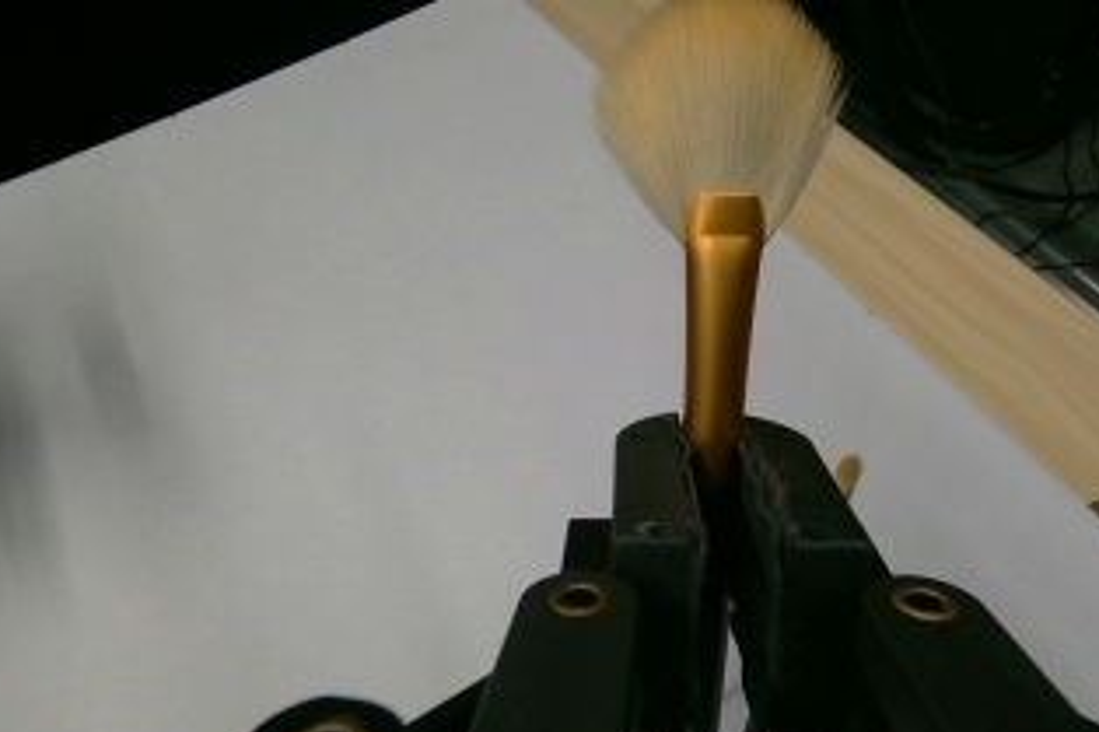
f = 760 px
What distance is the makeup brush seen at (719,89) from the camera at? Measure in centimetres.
8.7 cm

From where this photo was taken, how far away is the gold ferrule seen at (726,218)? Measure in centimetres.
8.6 cm

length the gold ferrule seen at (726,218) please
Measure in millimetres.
36 mm

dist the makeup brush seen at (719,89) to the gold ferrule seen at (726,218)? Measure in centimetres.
1.5 cm

